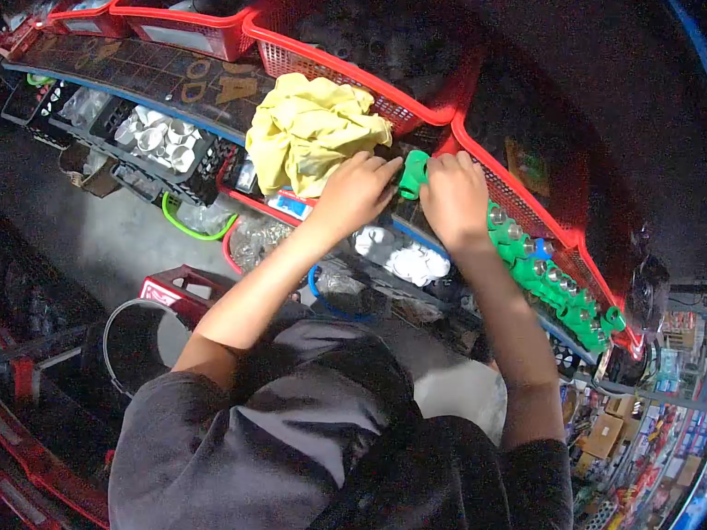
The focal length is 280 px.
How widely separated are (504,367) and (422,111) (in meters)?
0.311

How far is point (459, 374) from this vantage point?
57.85 inches

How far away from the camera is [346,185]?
0.299 m

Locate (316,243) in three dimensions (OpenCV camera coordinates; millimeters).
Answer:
(-40, -23, 303)

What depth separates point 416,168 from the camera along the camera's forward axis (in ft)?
1.144

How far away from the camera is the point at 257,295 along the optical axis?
29.8 cm

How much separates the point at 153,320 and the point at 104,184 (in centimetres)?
81.2

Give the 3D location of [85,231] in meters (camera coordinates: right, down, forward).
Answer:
(-1.293, -0.179, 0.902)

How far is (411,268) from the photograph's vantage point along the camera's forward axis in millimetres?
636

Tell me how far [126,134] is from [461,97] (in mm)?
759

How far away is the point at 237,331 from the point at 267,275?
0.239 feet

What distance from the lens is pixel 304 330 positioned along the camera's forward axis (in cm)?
39.0

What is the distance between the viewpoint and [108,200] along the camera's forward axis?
0.945 m

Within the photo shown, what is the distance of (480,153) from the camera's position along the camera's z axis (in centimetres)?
29.3

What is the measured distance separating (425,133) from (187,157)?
20.44 inches

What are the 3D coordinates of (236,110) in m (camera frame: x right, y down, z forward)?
(-0.159, -0.218, 0.329)

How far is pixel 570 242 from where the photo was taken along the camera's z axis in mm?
334
